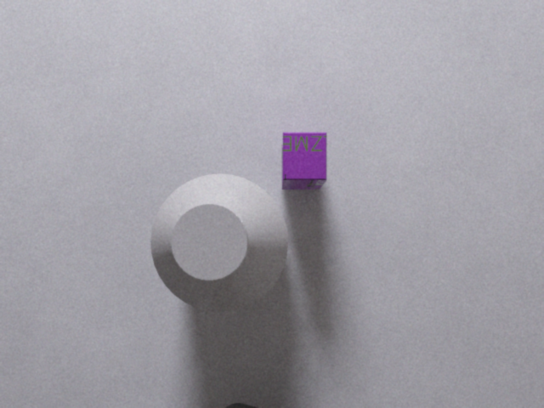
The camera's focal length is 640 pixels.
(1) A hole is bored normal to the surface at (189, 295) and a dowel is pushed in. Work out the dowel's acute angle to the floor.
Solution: Roughly 32°.
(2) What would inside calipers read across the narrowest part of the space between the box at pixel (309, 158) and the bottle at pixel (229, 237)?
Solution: Roughly 13 millimeters.
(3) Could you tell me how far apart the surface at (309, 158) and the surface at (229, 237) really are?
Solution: Roughly 108 millimeters.
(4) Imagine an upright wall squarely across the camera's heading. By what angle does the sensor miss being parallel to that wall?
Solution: Roughly 86°.
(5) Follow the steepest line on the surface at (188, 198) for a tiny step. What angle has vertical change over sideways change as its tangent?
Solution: Roughly 58°.
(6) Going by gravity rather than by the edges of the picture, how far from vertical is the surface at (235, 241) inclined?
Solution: Roughly 90°.
